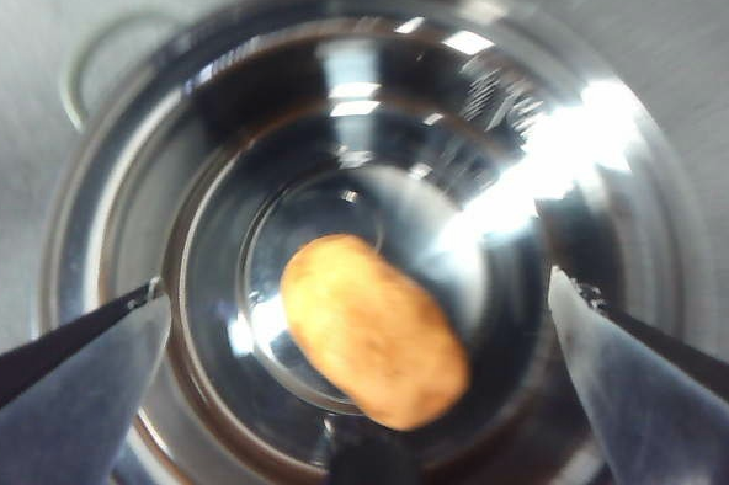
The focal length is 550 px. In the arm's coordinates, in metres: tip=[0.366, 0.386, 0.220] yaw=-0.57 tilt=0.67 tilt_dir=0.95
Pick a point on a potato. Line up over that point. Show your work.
Potato: pixel (365, 324)
Spot straight below the gripper: (353, 320)
Gap right in the image ≈ 0.005 m
Gap up in the image ≈ -0.002 m
Image right, in the arm's axes = (cos(yaw), sin(yaw)) = (cos(-0.57), sin(-0.57)) = (0.842, -0.540)
Image up, in the arm's axes = (-sin(yaw), cos(yaw)) = (0.540, 0.842)
Move = gap right × image right + gap up × image up = 0.005 × (0.842, -0.540) + (-0.002) × (0.540, 0.842) = (0.003, -0.004) m
Goal = tip + move = (0.366, 0.386) + (0.003, -0.004) = (0.369, 0.382) m
Distance to move = √(0.003² + (-0.004)²) = 0.005 m
Already lined up (within 0.02 m)? 0.005 < 0.02, so yes
